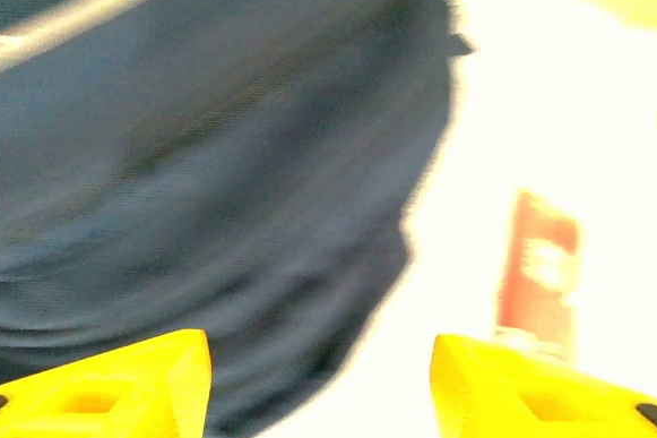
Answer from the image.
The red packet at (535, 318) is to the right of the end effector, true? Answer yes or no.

Yes.

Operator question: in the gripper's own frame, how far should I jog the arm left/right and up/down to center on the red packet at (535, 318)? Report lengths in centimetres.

Right: 15.8cm; down: 15.2cm.

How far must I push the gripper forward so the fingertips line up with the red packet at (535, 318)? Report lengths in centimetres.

18.1cm.

